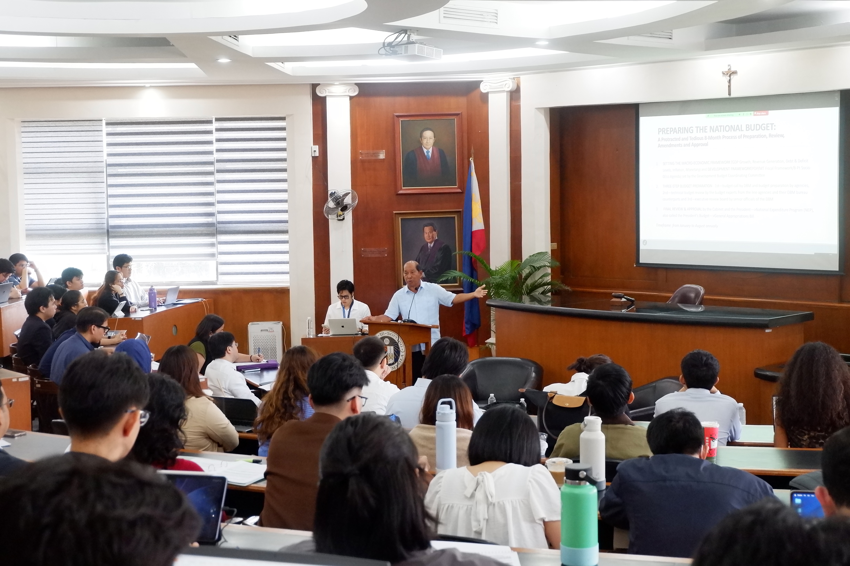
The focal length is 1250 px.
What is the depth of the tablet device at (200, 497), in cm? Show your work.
Edges: (199, 472), (200, 543)
Real span ≈ 19.8 cm
Span in the image = √((200 − 199)² + (543 − 472)²) = 71 px
Depth = focal length × real span / span in the image = 1250 × 19.8 / 71 = 348.6 cm
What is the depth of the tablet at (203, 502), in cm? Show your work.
Edges: (201, 471), (201, 544)
Real span ≈ 20.0 cm
Span in the image = 544 − 471 = 73 px
Depth = focal length × real span / span in the image = 1250 × 20.0 / 73 = 342.5 cm
